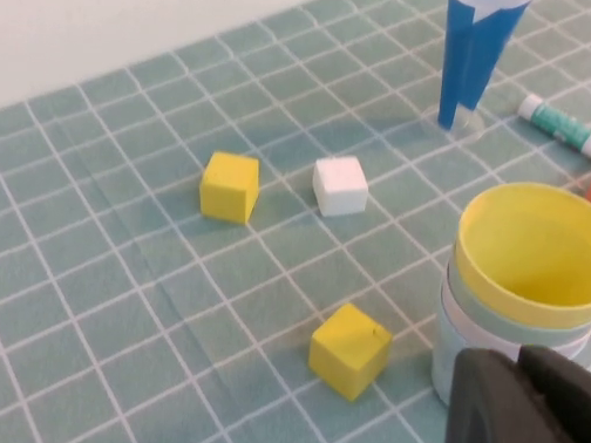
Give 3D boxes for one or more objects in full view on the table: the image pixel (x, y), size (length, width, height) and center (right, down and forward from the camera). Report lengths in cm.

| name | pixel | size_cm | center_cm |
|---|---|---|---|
| yellow cube | [350, 349] | [3.9, 3.8, 3.6] | [3.3, 8.3, 44.0] |
| yellow cube | [229, 186] | [4.0, 3.6, 3.8] | [-4.7, -2.2, 52.9] |
| white cube | [340, 186] | [3.6, 3.5, 3.0] | [3.1, -2.3, 54.1] |

